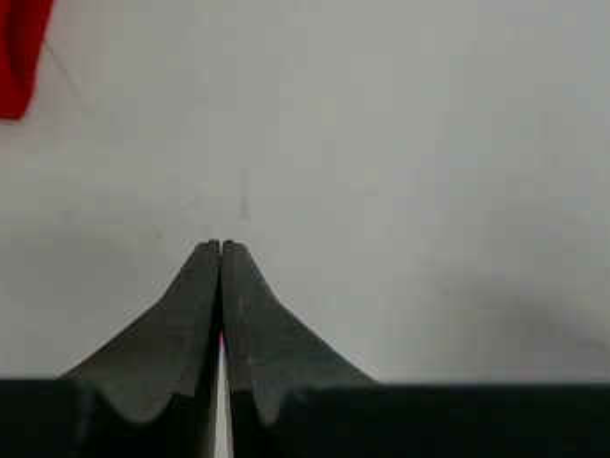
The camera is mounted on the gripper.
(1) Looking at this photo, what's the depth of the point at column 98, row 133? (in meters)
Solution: 0.285 m
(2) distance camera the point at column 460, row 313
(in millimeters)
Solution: 289 mm
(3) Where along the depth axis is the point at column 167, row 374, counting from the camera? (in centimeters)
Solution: 8.0 cm
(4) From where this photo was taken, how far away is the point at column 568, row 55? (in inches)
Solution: 12.9 in
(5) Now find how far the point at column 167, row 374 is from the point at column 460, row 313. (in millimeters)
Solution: 223 mm
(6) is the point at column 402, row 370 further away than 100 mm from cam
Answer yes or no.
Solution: Yes
